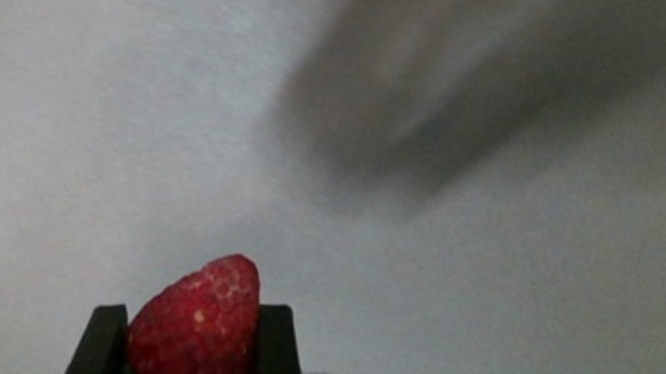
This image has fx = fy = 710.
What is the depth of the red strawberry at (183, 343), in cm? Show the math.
Real span: about 2.6 cm
Opposite edges: (128, 343), (254, 343)
Apparent span = 254 - 128 = 126 px
Distance = focal length * real span / apparent span = 710 * 2.6 / 126 = 14.7 cm
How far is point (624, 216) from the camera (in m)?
0.156
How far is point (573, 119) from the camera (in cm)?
14.9
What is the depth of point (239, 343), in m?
0.141
